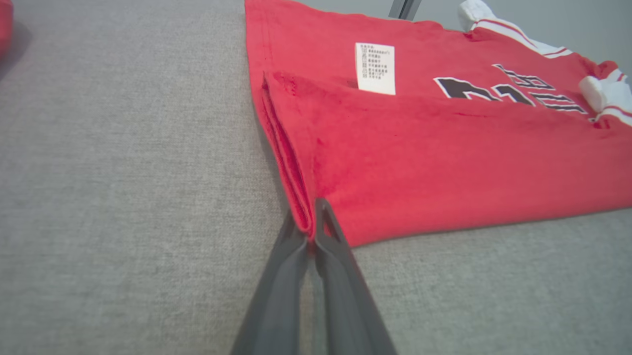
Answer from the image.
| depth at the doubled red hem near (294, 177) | 0.107 meters |
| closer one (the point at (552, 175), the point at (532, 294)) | the point at (532, 294) |
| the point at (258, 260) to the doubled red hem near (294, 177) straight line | 0.037 meters |
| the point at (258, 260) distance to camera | 0.095 meters |
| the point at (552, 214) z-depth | 0.133 meters |
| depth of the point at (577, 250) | 0.127 meters |
